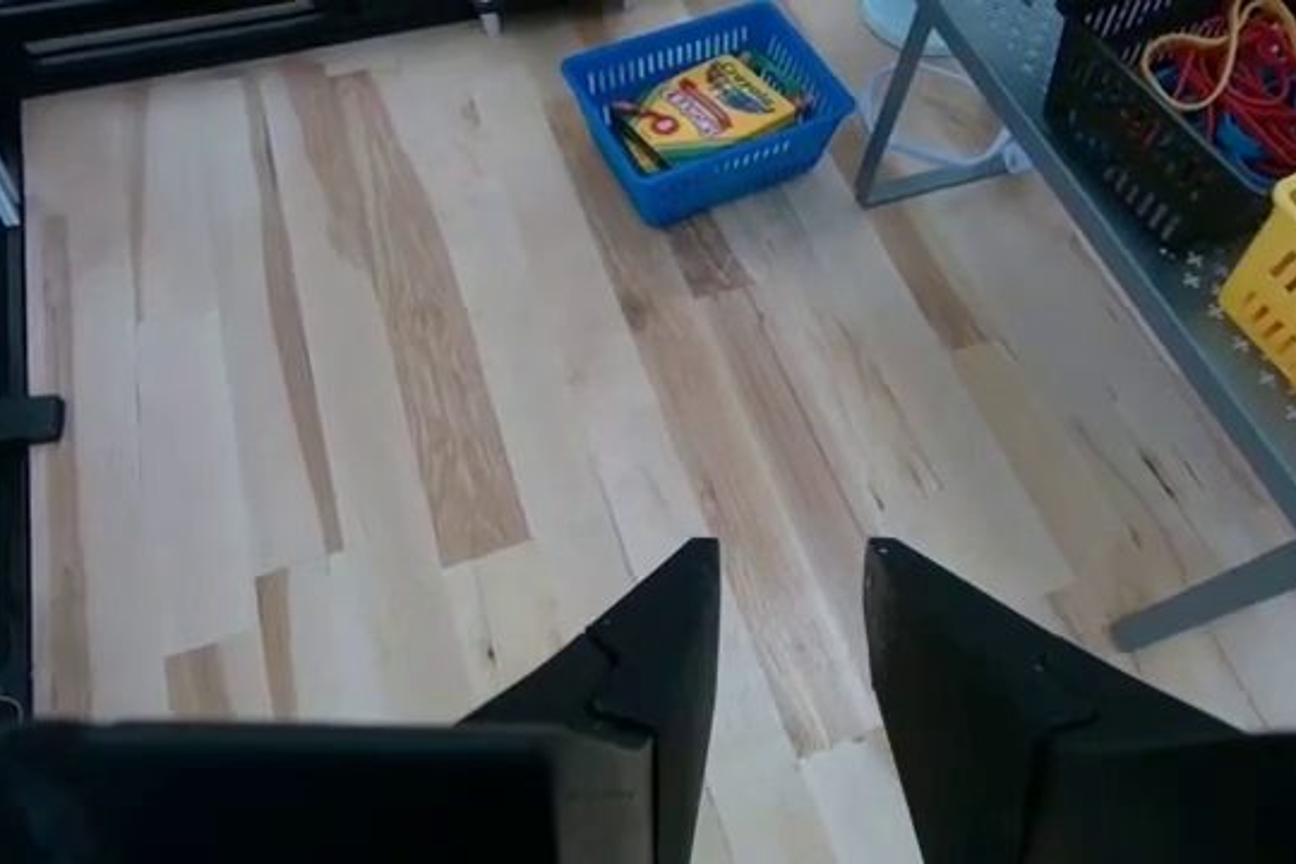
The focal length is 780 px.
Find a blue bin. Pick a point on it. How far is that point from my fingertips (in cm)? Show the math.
Where the fingertips would meet: at (796, 569), depth ≈ 10.9 cm
Blue bin: at (613, 73), depth ≈ 49.3 cm
Forward = object depth - fingertip depth = 49.3 - 10.9 = 38.4 cm
Right of the fingertips ≈ -7.9 cm
Down from the fingertips ≈ -25.0 cm
Distance = sqrt(forward^2 + right^2 + down^2) = sqrt(38.4^2 + (-7.9)^2 + (-25.0)^2) = 46.5 cm
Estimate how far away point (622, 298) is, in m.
0.474
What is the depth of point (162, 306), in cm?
44.9
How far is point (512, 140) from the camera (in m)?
0.524
